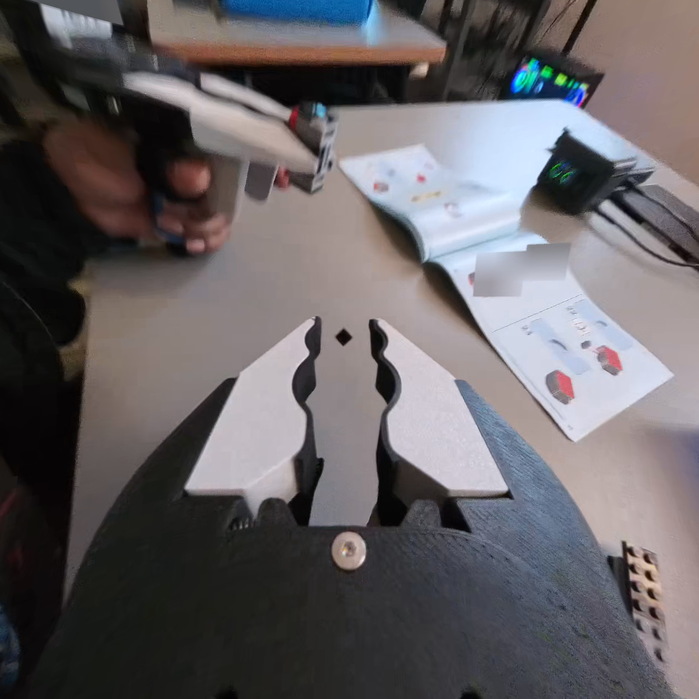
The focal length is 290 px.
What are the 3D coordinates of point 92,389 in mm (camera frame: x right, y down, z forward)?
(-171, 26, 196)

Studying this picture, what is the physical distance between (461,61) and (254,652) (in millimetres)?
3066

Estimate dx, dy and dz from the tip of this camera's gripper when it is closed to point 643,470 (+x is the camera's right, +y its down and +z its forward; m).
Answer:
(0.202, 0.097, 0.048)

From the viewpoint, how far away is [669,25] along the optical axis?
1.75 metres

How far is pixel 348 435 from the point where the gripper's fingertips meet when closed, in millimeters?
84

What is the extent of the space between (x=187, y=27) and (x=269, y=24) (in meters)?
0.21

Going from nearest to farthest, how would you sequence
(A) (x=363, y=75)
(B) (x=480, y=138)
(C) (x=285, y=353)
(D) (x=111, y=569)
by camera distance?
(D) (x=111, y=569)
(C) (x=285, y=353)
(B) (x=480, y=138)
(A) (x=363, y=75)

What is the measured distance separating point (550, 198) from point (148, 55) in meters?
0.42

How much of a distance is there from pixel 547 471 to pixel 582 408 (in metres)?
0.20

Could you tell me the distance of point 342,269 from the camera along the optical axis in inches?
10.81

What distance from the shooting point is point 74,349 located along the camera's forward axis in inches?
9.75

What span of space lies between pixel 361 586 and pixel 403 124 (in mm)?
550

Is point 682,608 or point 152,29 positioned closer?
point 682,608

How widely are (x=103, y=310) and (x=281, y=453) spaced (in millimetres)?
241

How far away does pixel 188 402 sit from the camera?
19.7cm

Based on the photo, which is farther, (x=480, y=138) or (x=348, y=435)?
(x=480, y=138)

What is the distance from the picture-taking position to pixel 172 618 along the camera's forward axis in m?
0.04

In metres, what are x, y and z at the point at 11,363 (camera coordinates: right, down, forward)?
(-0.234, 0.010, 0.203)

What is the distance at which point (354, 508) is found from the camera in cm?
17.3

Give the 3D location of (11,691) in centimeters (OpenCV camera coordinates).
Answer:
(-17.3, 17.5, 15.0)

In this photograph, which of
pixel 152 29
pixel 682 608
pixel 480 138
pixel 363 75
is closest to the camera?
pixel 682 608

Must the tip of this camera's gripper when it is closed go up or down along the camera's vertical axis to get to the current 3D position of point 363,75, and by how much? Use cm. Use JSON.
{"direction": "up", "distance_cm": 77.3}

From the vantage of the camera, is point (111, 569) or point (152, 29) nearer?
point (111, 569)

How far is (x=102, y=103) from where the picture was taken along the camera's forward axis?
14.6cm

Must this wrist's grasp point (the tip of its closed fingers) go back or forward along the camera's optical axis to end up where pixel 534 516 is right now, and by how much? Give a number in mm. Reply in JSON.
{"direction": "back", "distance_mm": 93}

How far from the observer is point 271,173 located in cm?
20.1

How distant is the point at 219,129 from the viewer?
14.8 cm
